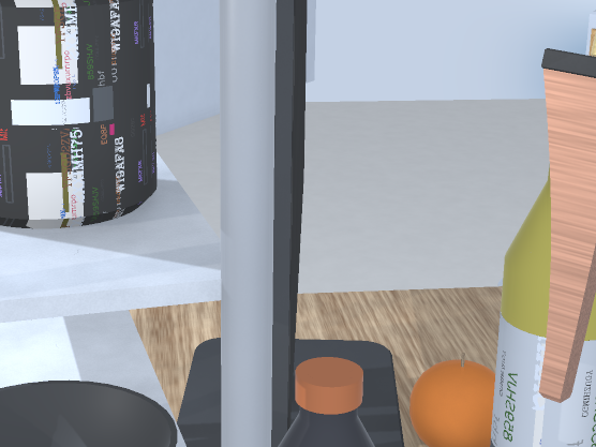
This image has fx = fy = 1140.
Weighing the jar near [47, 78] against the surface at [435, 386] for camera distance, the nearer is the jar near [47, 78].
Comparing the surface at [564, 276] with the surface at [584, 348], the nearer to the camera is the surface at [564, 276].
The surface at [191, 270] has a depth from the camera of 42 centimeters.
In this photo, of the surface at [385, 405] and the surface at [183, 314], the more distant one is the surface at [183, 314].
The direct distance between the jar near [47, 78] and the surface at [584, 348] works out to 38 centimeters.
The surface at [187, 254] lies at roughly 44 centimeters from the camera.
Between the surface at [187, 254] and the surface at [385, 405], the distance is 48 centimeters.
